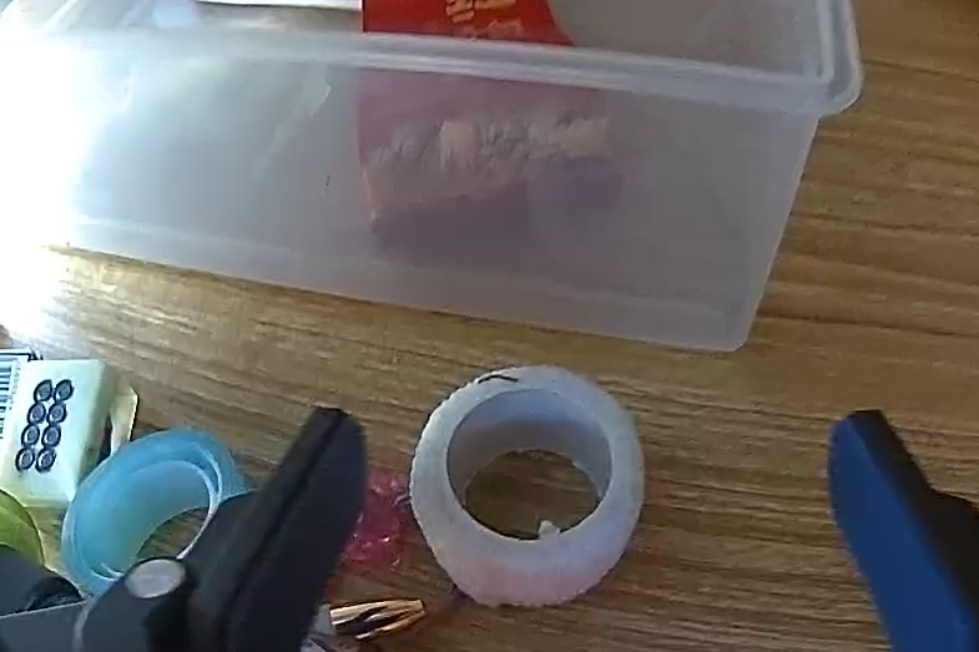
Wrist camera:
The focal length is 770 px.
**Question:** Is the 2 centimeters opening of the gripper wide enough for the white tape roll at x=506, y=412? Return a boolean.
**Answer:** false

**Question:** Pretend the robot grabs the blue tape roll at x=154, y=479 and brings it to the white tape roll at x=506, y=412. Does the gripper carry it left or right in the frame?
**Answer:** right

